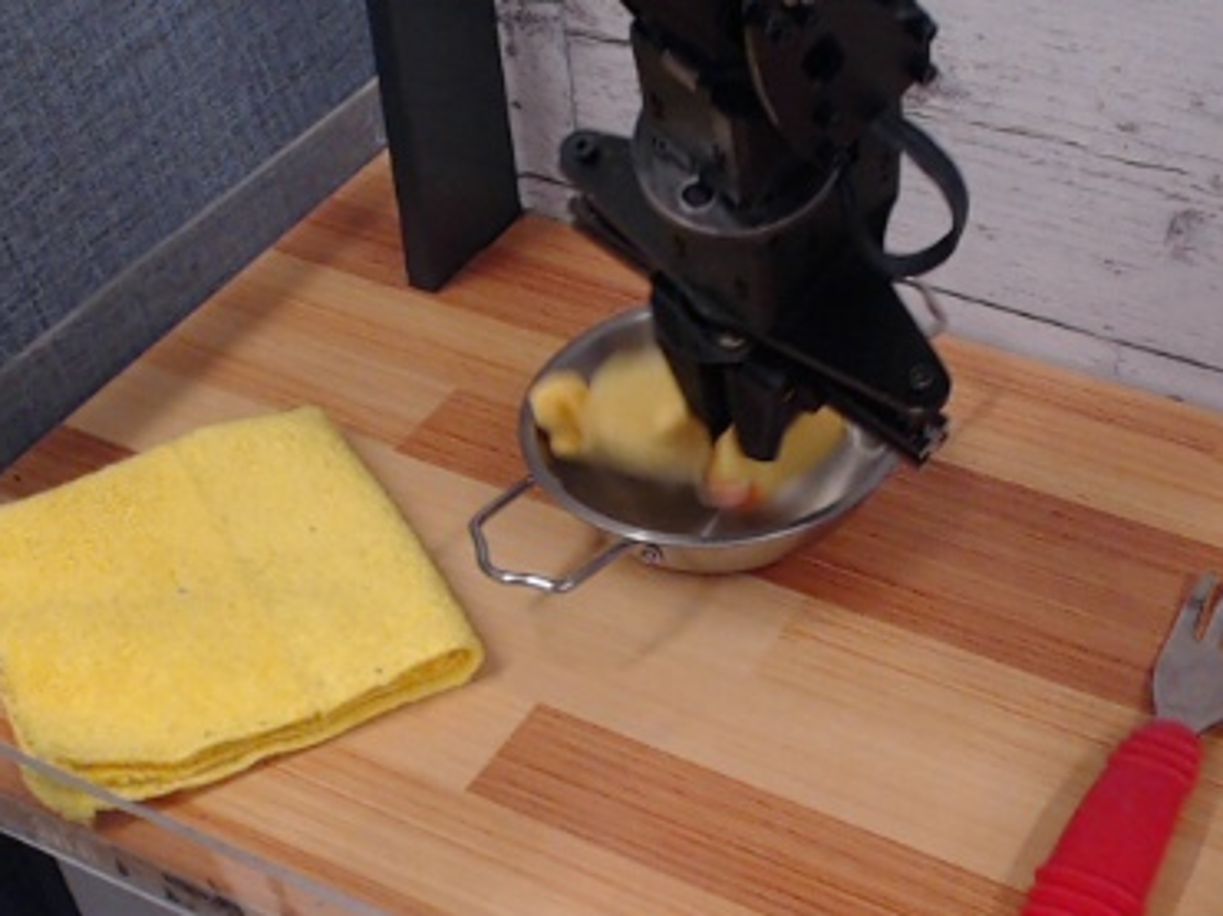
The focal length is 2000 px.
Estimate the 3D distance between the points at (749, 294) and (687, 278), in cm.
2.1
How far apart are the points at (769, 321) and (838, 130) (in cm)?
6.1
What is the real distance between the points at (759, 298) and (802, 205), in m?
0.033
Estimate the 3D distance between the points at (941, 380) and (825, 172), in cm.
5.4
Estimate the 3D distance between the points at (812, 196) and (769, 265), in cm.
2.1
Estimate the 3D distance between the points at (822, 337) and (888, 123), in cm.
4.5
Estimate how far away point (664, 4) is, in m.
0.294
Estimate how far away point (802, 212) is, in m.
0.374
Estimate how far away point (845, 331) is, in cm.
41.4
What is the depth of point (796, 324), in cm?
41.5
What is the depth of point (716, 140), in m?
0.358
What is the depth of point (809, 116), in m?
0.345
